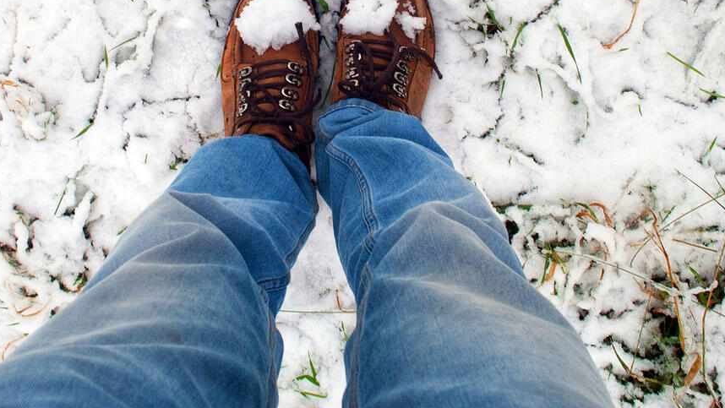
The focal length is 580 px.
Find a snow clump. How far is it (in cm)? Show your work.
Position in the image: (274, 19)
Edges: (239, 31), (309, 8)
Apparent span = √((309 − 239)² + (31 − 8)²) = 74 px
Actual span ≈ 8.9 cm
Distance = focal length × actual span / apparent span = 580 × 8.9 / 74 = 69.8 cm
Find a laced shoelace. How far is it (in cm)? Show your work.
Position in the image: (277, 94)
Edges: (267, 123), (302, 24)
Apparent span = √((302 − 267)² + (123 − 24)²) = 105 px
Actual span ≈ 12.7 cm
Distance = focal length × actual span / apparent span = 580 × 12.7 / 105 = 70.2 cm
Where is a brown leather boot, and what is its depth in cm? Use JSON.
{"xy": [271, 81], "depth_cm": 71.6}
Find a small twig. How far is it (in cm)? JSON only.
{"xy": [636, 5], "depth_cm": 67.7}
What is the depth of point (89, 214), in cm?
74.5
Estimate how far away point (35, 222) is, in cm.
74.8
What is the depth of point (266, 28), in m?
0.705
